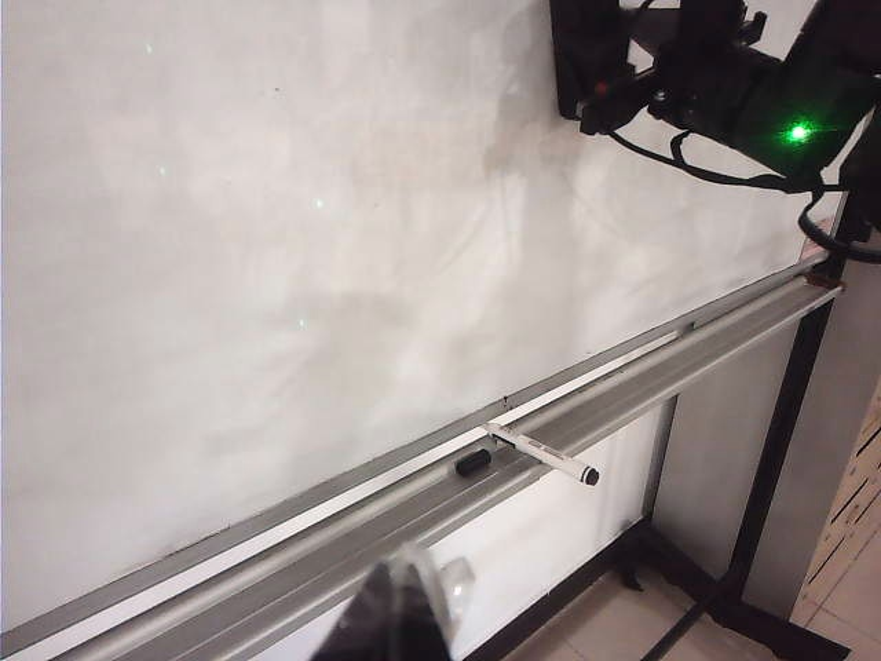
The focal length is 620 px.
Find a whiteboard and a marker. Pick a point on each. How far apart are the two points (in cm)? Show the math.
Whiteboard: pixel (307, 227), depth ≈ 39.7 cm
Marker: pixel (576, 468), depth ≈ 54.9 cm
Offset across the image ≈ 27.4 cm
Depth offset = 54.9 − 39.7 = 15.2 cm
Total distance = √(offset across the image² + depth offset²) = √(27.4² + 15.2²) = 31.3 cm
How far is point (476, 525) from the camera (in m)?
1.218
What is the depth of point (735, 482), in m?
1.598
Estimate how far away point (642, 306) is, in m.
0.756
